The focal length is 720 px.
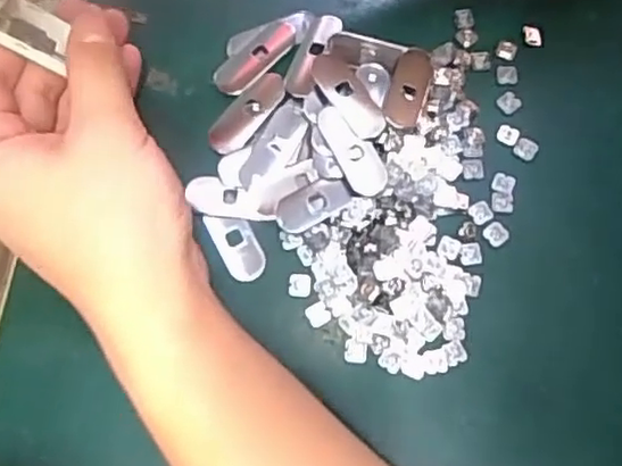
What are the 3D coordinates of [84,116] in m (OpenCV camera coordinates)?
(-0.091, -0.047, 0.285)

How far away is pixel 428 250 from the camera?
13.46 inches

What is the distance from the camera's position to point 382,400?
32.4cm

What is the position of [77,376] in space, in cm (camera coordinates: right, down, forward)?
(-10.9, 6.7, 33.6)

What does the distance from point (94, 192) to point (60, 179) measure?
1.4cm

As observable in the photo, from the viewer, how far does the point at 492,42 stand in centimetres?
37.2

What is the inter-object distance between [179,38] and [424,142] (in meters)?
0.144

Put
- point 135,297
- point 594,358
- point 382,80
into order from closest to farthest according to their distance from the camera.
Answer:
1. point 135,297
2. point 594,358
3. point 382,80

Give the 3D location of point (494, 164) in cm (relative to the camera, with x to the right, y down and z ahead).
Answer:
(9.1, -3.4, 35.4)

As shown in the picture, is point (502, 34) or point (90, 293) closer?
point (90, 293)

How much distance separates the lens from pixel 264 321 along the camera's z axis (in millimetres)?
337

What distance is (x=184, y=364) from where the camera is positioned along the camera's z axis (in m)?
0.273

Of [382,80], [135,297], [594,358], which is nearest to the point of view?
[135,297]

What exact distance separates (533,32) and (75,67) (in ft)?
0.758

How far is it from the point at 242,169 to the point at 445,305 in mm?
117

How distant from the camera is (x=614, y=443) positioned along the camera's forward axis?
31.4 cm

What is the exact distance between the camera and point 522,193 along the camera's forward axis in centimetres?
34.9

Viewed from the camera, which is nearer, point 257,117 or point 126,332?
point 126,332

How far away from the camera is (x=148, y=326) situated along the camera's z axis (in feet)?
0.902

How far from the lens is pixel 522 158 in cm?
35.5

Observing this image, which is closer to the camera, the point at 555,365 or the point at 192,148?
the point at 555,365

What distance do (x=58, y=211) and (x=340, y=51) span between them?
6.44 inches

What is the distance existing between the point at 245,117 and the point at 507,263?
0.491 feet
